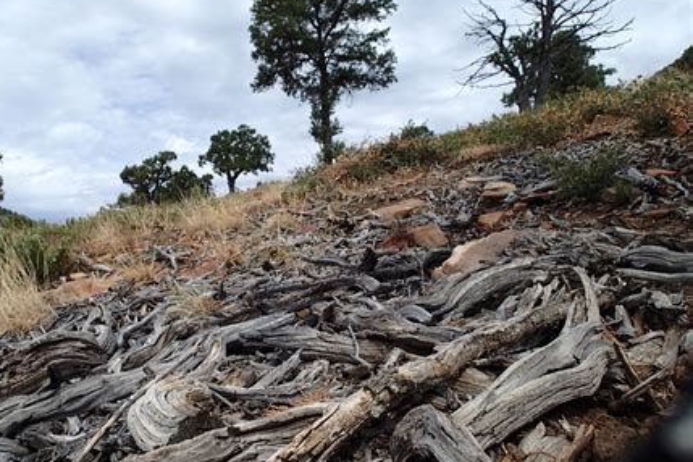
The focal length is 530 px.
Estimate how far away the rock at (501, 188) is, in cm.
564.1
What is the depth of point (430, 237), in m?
4.562
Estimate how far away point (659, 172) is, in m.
4.812
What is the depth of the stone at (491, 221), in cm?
493.4
